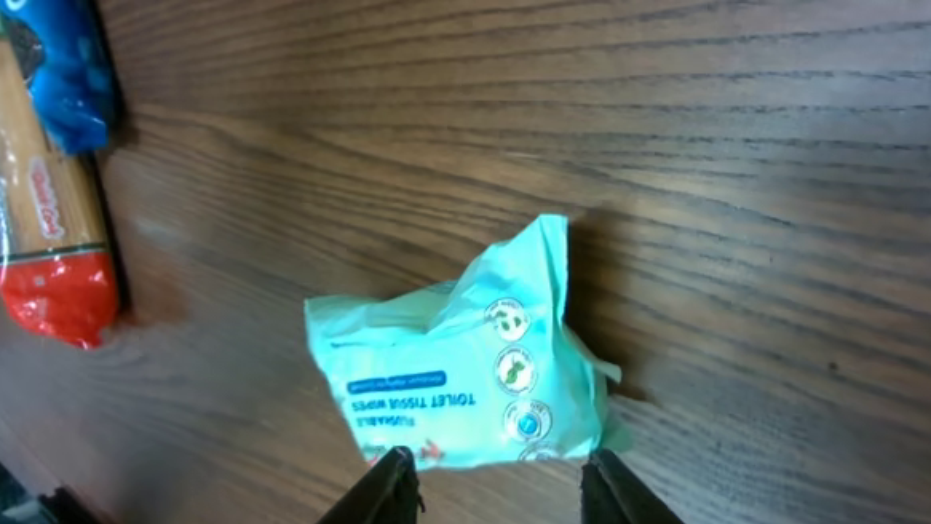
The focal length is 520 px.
**Assuming identical actual sizes, which would cover fewer pixels: the teal packet at <463, 374> or the blue Oreo pack at <48, 53>?**
The blue Oreo pack

**If the robot clears objects from right to left in the image, which does it pick first, the blue Oreo pack at <48, 53> or the teal packet at <463, 374>?**
The teal packet

**After rotating the image 180 degrees, would the blue Oreo pack at <48, 53> be shown higher than the teal packet at <463, 374>?**
No

**Would an on-camera flash light the blue Oreo pack at <48, 53> less strongly than the teal packet at <463, 374>?**
Yes

**Which is safer from a crop that removes the top part of the photo, the teal packet at <463, 374> or the blue Oreo pack at <48, 53>?**
The teal packet

